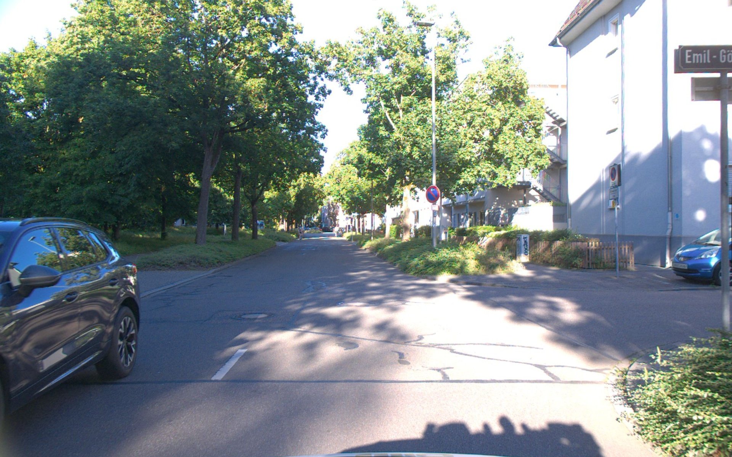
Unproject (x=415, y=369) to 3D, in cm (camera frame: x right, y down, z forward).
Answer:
(46, 149, 661)

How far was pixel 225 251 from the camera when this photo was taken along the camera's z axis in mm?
26532

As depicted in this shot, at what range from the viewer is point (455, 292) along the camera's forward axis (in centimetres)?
1369

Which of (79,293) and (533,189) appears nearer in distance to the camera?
(79,293)

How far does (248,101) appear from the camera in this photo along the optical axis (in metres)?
24.4

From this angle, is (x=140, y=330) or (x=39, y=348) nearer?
(x=39, y=348)

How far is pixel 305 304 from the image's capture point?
11.6 metres

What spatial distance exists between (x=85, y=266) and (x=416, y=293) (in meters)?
8.96

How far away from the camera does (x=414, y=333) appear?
8.71 m

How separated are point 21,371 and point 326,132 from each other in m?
34.5

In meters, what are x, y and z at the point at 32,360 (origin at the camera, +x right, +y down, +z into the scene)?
(-2.45, 0.93, 4.44)

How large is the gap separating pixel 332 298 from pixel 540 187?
3498cm

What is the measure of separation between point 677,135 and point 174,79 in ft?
65.0

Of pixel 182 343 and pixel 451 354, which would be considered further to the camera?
pixel 182 343

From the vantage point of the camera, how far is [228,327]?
360 inches

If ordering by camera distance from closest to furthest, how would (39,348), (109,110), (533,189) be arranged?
(39,348) < (109,110) < (533,189)

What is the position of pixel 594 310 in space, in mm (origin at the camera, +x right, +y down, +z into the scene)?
(3942, 1444, 10913)

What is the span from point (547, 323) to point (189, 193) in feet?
139

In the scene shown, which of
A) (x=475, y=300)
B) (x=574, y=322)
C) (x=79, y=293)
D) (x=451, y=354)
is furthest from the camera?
(x=475, y=300)

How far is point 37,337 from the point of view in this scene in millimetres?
4641

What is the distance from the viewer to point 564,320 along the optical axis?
990 centimetres

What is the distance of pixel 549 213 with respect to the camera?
121ft

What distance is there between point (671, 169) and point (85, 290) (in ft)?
64.3
